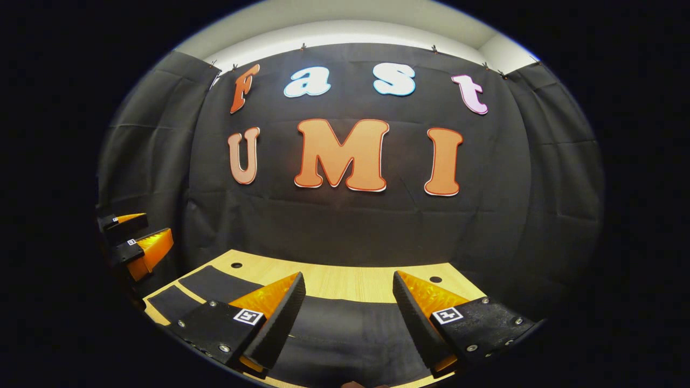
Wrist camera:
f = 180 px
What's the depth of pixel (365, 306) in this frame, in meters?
approximately 0.414m
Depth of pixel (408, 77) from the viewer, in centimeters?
approximately 53.1cm
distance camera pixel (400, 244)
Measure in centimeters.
approximately 69.3cm
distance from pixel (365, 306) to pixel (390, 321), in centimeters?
approximately 9.8cm
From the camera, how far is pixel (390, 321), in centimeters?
approximately 33.6cm
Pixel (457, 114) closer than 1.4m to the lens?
yes
